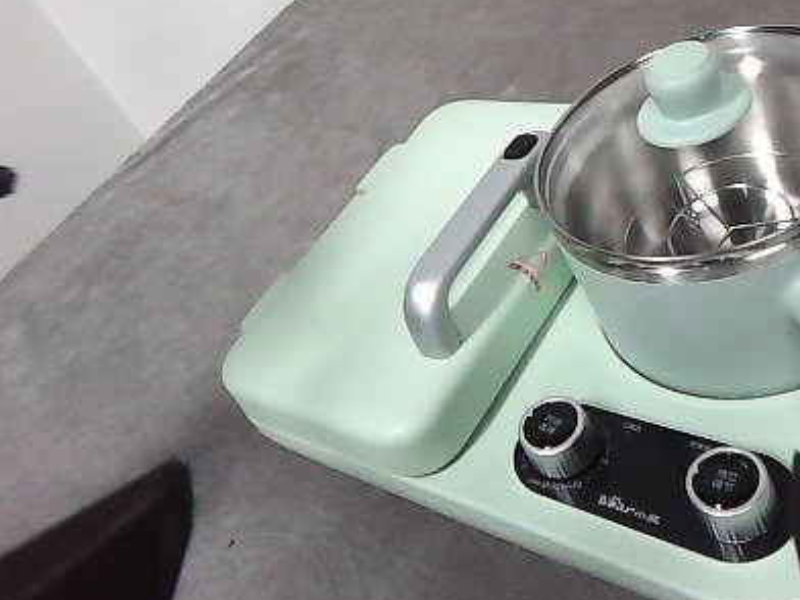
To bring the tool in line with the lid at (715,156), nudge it right.
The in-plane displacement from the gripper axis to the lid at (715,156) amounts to 9.6cm right and 2.6cm down.
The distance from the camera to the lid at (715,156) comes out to 39.3cm.
